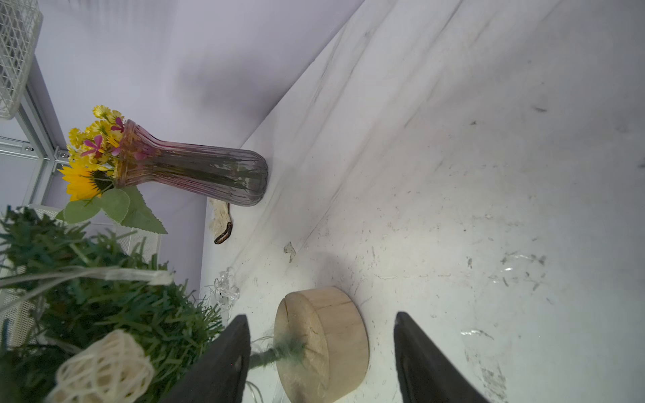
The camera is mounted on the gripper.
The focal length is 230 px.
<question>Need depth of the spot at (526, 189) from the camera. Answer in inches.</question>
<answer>5.7</answer>
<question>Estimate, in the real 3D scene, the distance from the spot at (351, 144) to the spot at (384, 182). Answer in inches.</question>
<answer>2.7</answer>
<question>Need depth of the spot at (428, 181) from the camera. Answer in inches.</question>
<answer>7.7</answer>
